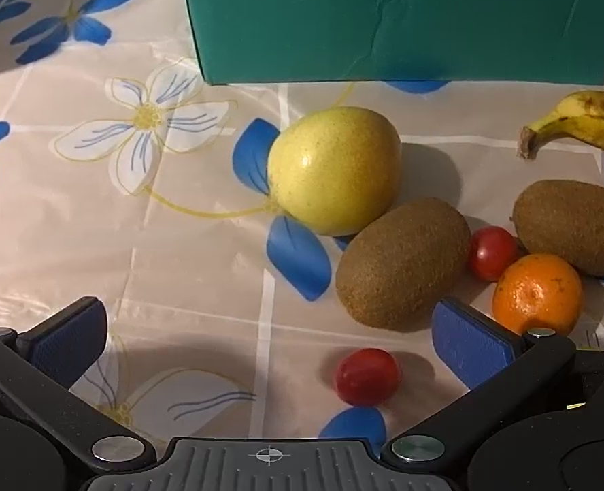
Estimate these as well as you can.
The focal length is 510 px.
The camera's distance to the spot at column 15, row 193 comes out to 26.8 cm.
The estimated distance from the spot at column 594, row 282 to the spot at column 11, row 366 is 25.3 cm.
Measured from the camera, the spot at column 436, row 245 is 21.0 cm away.
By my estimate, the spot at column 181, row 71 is 31.5 cm from the camera.
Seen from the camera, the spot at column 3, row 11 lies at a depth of 36.7 cm.
